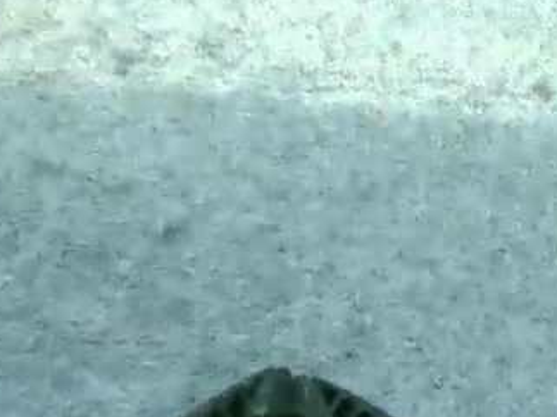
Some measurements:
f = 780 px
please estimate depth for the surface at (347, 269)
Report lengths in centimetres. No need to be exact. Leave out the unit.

24

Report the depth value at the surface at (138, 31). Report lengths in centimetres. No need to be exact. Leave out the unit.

26

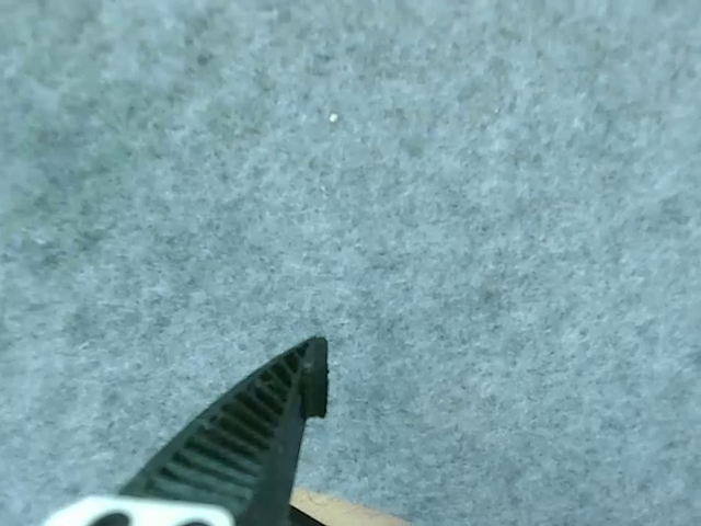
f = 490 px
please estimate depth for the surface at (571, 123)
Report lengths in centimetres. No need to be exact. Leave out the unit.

13

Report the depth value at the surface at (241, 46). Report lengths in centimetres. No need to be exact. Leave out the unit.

12

